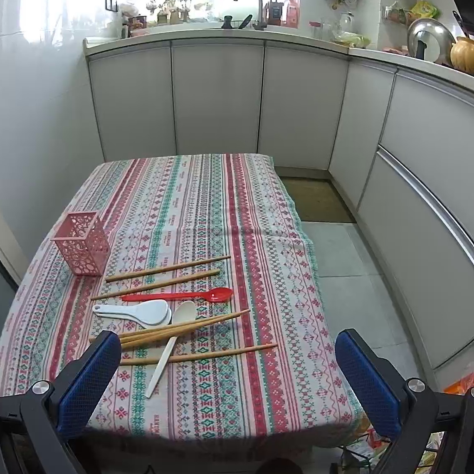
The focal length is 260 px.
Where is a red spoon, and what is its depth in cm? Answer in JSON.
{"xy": [178, 296], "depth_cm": 42.2}
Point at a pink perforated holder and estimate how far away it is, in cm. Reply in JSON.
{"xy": [82, 243], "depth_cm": 38.1}
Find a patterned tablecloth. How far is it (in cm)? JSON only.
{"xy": [212, 382], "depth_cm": 33.0}
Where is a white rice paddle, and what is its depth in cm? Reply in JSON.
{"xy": [135, 312], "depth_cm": 39.7}
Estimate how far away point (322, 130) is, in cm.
113.3
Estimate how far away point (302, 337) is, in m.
0.38
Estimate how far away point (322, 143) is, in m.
1.19
